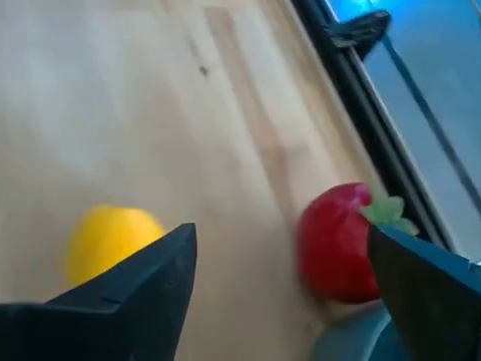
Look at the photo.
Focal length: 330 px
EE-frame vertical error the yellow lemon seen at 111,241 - 0.022 m down
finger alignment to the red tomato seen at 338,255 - 0.034 m to the right and 0.044 m down
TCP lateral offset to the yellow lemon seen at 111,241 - 0.076 m to the left
